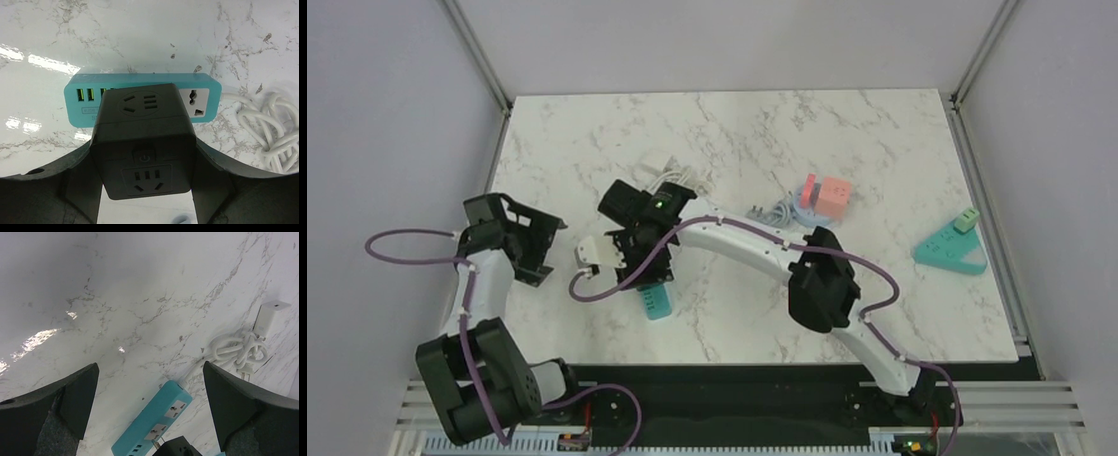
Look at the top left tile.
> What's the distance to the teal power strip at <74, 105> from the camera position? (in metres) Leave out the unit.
0.177
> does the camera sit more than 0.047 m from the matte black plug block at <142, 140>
yes
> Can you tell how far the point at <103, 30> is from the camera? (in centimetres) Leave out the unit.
17.9
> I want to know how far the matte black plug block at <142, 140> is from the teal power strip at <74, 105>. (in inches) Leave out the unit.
4.3
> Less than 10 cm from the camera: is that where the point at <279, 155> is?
no
